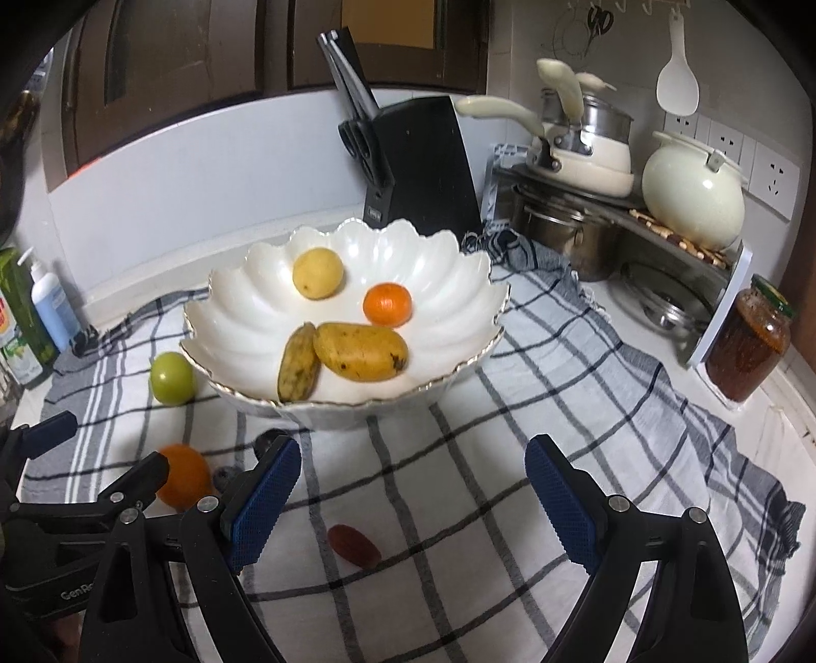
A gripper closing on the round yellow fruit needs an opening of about 5.7 cm.
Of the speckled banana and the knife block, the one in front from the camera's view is the speckled banana.
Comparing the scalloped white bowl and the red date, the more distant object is the scalloped white bowl.
